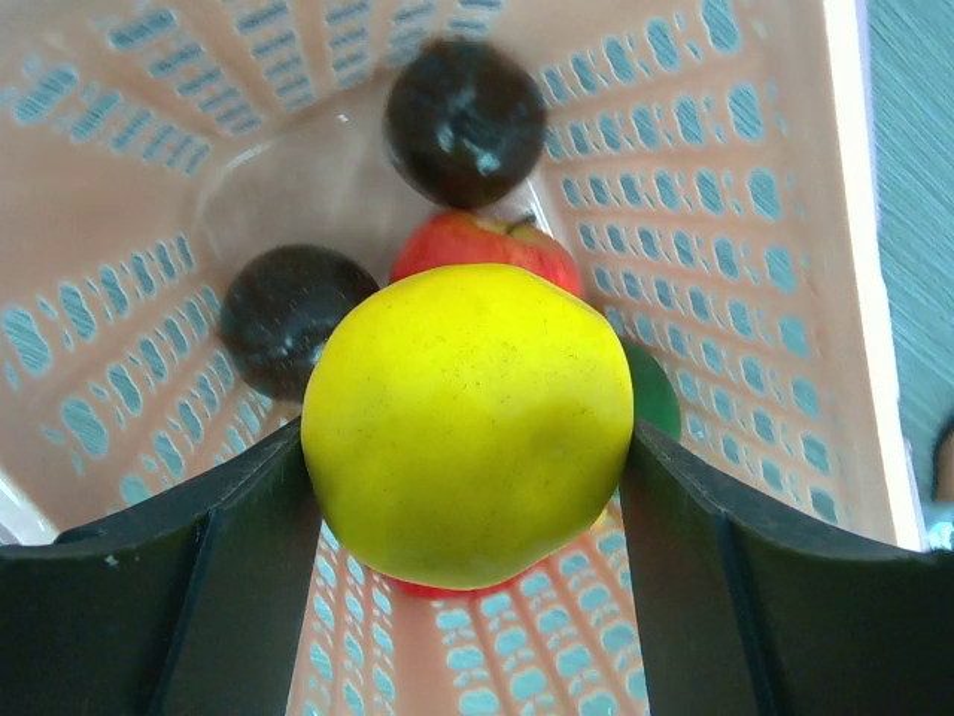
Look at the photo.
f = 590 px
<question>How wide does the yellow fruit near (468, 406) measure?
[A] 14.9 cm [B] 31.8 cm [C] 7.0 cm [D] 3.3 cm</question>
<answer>[C] 7.0 cm</answer>
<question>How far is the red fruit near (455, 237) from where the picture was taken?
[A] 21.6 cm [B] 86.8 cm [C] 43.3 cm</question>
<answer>[A] 21.6 cm</answer>
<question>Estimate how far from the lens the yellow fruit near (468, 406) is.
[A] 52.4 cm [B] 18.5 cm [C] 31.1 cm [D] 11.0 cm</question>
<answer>[D] 11.0 cm</answer>
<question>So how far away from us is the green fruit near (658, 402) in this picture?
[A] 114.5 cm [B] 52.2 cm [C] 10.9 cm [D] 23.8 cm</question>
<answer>[D] 23.8 cm</answer>
